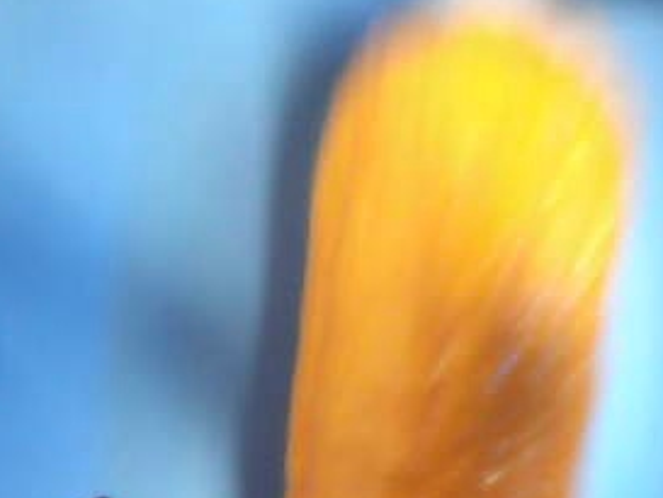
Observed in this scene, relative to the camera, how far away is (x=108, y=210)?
20.2 centimetres

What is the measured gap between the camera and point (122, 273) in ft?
0.665

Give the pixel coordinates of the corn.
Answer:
(450,453)

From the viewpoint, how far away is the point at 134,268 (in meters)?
0.204

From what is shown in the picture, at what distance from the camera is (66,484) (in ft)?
0.650

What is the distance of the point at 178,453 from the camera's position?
20.8cm

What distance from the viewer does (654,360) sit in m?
0.260
